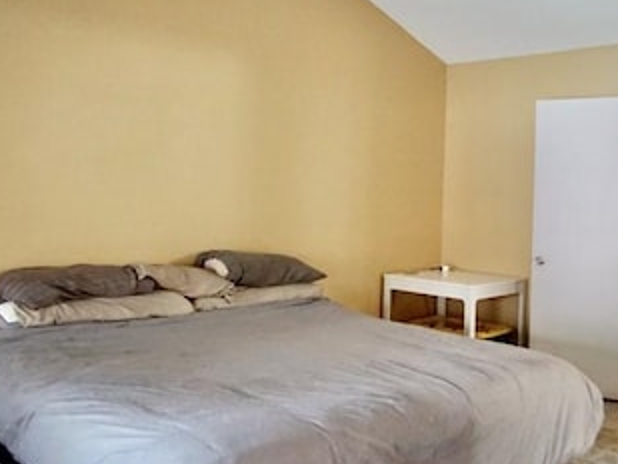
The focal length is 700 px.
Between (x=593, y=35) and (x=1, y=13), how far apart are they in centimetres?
332

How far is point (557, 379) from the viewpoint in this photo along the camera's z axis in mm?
2692

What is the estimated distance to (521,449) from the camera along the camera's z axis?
8.16ft

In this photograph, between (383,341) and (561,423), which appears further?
(383,341)

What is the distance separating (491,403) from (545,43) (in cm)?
301

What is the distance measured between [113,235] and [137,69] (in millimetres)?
872

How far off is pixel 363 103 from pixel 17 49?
2154mm

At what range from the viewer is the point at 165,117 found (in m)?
3.93

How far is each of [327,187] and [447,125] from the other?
1.31 meters

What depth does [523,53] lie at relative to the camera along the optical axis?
4746 mm

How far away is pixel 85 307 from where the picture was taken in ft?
11.0

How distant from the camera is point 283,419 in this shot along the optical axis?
2.12m

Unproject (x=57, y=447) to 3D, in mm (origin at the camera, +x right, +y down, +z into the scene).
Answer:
(-745, 649, 2292)

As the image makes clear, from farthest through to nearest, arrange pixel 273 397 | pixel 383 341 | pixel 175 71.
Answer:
pixel 175 71 > pixel 383 341 > pixel 273 397

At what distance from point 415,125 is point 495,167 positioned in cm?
68

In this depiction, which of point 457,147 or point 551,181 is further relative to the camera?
point 457,147

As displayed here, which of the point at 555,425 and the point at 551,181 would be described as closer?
the point at 555,425

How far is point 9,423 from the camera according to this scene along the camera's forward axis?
102 inches

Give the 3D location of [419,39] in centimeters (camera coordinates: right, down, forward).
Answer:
(82, -143, 507)

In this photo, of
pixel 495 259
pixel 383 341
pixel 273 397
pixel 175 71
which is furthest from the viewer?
pixel 495 259

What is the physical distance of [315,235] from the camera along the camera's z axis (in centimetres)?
458

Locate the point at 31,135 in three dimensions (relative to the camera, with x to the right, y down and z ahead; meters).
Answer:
(-1.28, -0.46, 3.52)

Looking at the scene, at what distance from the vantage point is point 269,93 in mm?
4324
